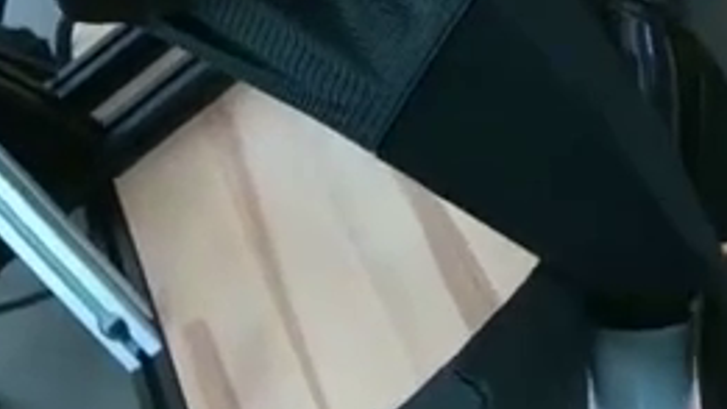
- Can you tell how far pixel 213,279 is from the camera? Give it in inches. Leave out the unit.
= 17.5
- whether pixel 711,335 is farther from the viewer than pixel 112,290
= no
- Find the distance between pixel 508,123 and pixel 313,107. Give it in inches. Leave out the unit.
= 1.0
